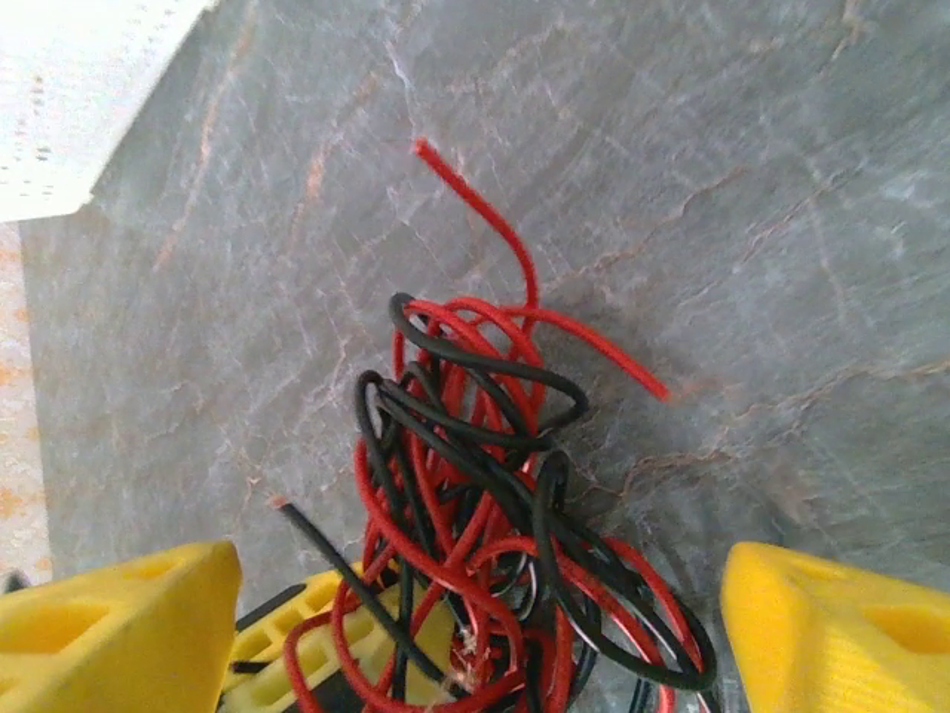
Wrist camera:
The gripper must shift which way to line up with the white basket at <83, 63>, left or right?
It's left for the white basket at <83, 63>.

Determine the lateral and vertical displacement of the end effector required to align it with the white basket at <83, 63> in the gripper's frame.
Move the gripper 20.2 centimeters left and 7.6 centimeters up.

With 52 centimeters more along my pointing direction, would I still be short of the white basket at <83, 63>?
No.

